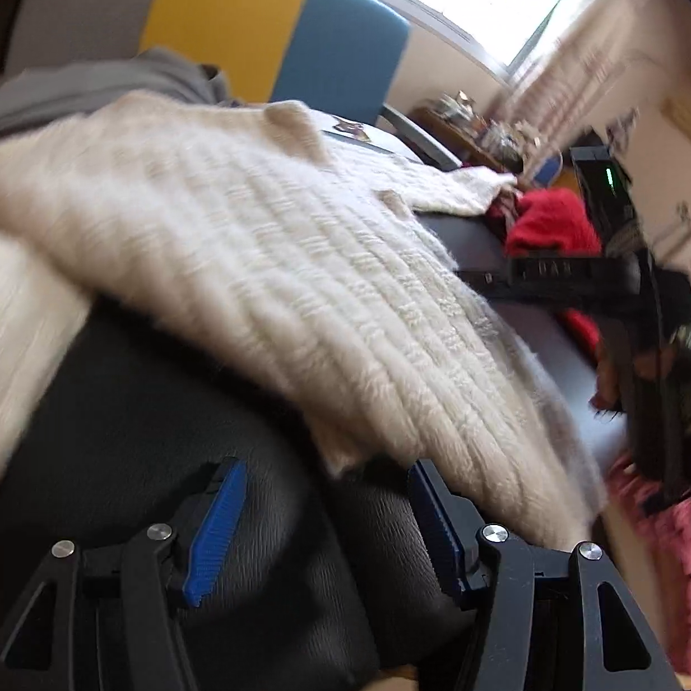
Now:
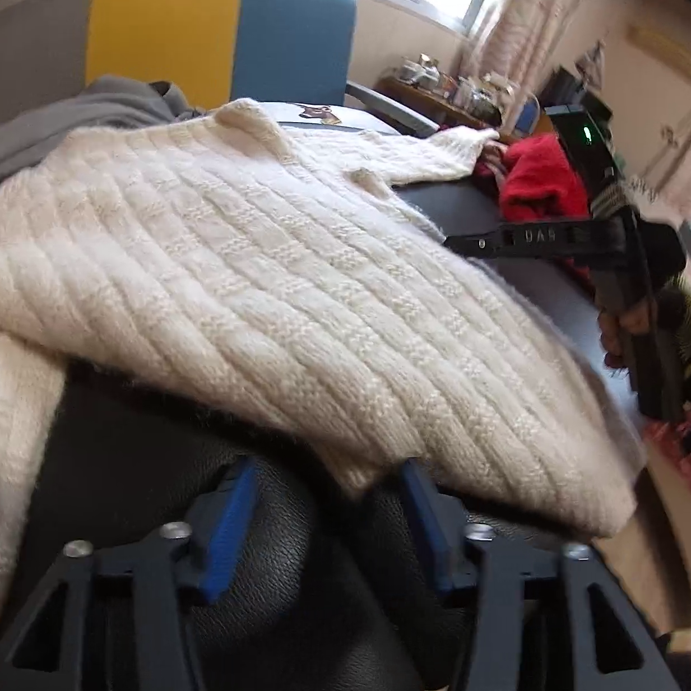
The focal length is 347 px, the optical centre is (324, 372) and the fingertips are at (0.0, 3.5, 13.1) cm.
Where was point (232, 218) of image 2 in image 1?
[270, 205]
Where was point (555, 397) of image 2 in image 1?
[530, 423]
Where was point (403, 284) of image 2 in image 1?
[410, 295]
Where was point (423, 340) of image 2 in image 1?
[420, 346]
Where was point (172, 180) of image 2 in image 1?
[220, 158]
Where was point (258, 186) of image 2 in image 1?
[296, 182]
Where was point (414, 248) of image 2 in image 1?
[426, 265]
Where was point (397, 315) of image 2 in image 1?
[401, 320]
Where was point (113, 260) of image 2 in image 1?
[158, 213]
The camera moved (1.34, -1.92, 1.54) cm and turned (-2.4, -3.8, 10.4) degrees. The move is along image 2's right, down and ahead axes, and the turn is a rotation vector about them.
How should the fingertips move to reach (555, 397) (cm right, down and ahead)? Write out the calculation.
Same point in image 1: (530, 423)
Lens distortion: too large to triangulate
Depth ≈ 16.4 cm
Right of the camera ≈ 13.1 cm
Down from the camera ≈ 1.4 cm
Offset = (right, down, depth) - fingertips = (13.1, 1.4, 16.4) - (0.0, 3.5, 13.1) = (13.1, -2.1, 3.3) cm
If I closed now, would that point be between the fingertips? no
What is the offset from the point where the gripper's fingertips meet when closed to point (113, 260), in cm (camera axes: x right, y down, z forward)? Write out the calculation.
Same point in image 1: (158, 213)
Lens distortion: too large to triangulate
Depth ≈ 12.8 cm
Right of the camera ≈ -9.4 cm
Down from the camera ≈ -5.0 cm
Offset = (right, down, depth) - fingertips = (-9.4, -5.0, 12.8) - (0.0, 3.5, 13.1) = (-9.4, -8.5, -0.3) cm
If I closed now, would that point be between the fingertips? no
